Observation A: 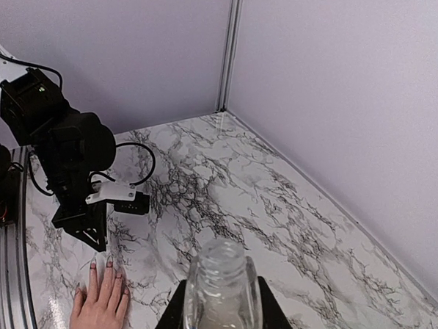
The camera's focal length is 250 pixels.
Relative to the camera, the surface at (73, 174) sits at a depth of 0.307m.
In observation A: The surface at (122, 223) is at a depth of 0.491m.
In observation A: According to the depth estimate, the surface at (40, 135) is 0.262m from the camera.
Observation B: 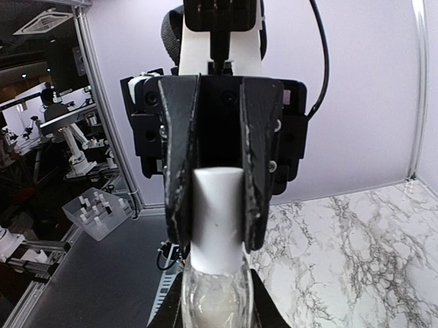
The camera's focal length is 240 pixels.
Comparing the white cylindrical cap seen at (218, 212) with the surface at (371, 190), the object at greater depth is the surface at (371, 190).
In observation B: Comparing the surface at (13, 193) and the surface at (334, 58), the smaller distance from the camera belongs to the surface at (334, 58).
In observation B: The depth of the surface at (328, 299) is 0.377m.
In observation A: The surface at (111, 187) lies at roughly 0.357m from the camera.
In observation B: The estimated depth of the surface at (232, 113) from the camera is 0.119m.
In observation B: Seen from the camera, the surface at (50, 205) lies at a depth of 2.607m.
